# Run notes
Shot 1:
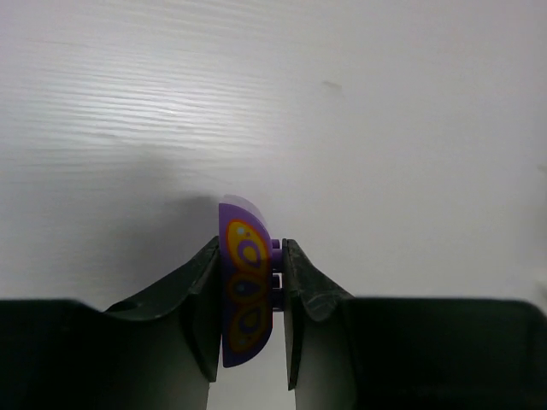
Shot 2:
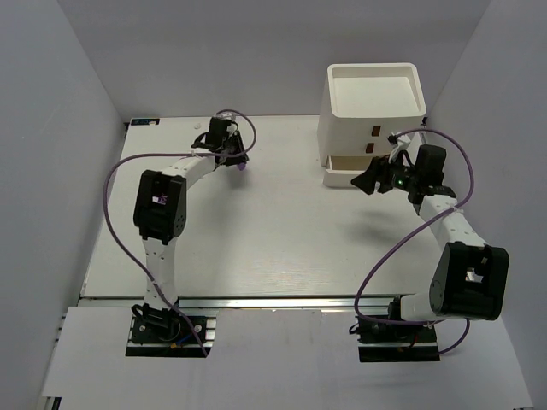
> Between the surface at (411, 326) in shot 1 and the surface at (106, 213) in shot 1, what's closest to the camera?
The surface at (411, 326) in shot 1
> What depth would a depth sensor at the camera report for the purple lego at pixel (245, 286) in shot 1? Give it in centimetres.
12.5 cm
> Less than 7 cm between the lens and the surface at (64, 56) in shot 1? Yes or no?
No
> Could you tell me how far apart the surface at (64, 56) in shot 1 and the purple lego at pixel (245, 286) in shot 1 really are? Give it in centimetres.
13.2 cm
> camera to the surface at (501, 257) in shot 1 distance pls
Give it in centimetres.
27.4 cm
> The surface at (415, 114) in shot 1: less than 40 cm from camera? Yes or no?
Yes
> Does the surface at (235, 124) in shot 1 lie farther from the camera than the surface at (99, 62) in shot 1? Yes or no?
Yes
